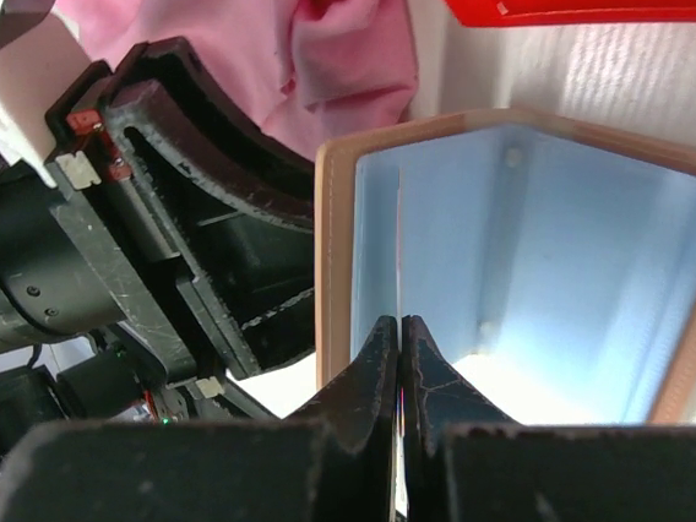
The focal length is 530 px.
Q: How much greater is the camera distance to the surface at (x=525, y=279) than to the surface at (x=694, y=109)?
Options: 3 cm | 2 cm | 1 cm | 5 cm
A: 5 cm
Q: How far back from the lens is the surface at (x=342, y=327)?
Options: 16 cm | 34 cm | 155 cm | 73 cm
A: 16 cm
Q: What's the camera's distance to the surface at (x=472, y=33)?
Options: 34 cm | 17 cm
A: 17 cm
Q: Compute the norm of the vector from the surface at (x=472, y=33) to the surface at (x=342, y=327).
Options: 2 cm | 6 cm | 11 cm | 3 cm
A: 11 cm
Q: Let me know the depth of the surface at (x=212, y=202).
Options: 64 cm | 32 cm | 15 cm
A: 15 cm
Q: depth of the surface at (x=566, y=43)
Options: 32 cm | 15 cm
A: 15 cm
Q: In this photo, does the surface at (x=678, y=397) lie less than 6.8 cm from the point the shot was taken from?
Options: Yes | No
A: No
